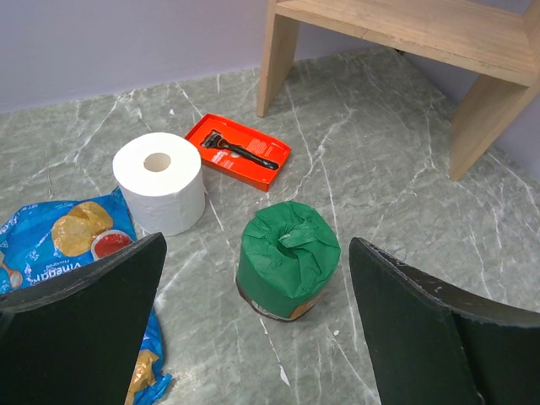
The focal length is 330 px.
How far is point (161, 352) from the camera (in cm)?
37.6
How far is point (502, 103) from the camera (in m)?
0.50
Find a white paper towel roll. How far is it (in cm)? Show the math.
Location: (158, 173)
Opposite edges: (143, 135), (185, 230)
Size in the image = √((185 − 143)² + (230 − 135)²) = 104 px
Actual size ≈ 14.5 cm
Distance from the camera = focal length × actual size / size in the image = 330 × 14.5 / 104 = 46.0 cm
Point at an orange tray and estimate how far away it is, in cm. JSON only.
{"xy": [257, 143], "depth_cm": 59.1}
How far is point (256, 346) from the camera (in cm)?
41.1
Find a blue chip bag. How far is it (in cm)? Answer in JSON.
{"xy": [51, 238], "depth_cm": 41.4}
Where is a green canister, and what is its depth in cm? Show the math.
Location: (289, 249)
Opposite edges: (242, 234), (325, 283)
Size in the image = √((325 − 242)² + (283 − 234)²) = 96 px
Actual size ≈ 10.6 cm
Distance from the camera = focal length × actual size / size in the image = 330 × 10.6 / 96 = 36.4 cm
